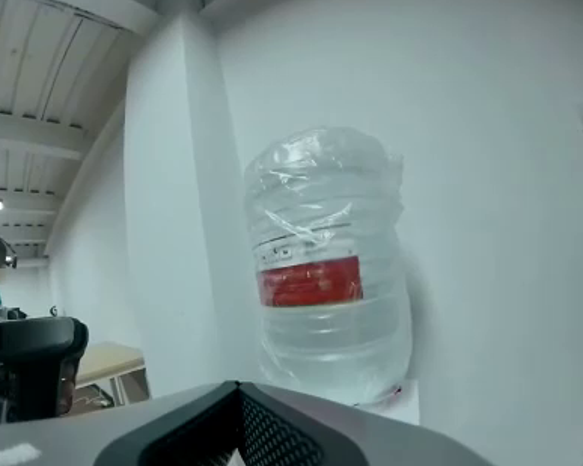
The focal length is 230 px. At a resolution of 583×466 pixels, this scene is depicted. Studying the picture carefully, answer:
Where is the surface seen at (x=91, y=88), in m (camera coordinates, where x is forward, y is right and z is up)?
(1.518, -1.772, 1.490)

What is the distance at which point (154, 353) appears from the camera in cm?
74.7

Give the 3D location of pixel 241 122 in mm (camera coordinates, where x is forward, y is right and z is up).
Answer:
(931, -195, 472)

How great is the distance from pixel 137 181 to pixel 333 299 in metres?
0.974

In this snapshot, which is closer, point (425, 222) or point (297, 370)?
point (297, 370)

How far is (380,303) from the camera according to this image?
0.996 feet

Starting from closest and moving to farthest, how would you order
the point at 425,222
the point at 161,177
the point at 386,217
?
the point at 386,217 → the point at 425,222 → the point at 161,177

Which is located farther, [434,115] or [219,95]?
[219,95]

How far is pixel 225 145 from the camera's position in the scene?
2.523 feet

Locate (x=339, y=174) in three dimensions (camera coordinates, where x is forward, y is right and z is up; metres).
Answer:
(0.323, 0.067, 0.082)

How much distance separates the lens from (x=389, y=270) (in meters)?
0.322

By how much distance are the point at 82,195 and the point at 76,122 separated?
85.3 cm

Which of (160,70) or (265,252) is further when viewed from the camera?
(160,70)

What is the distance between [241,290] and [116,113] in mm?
1996

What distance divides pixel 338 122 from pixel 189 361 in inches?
37.14

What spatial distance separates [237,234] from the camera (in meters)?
0.706

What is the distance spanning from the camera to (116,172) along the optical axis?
5.095 ft

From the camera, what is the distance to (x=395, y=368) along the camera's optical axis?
0.314 metres

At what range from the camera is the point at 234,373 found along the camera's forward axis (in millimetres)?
553

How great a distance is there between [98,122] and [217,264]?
225.0 cm

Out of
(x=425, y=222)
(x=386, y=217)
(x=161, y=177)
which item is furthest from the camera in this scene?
(x=161, y=177)

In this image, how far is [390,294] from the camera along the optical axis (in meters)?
0.318

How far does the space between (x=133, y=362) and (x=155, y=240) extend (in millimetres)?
787
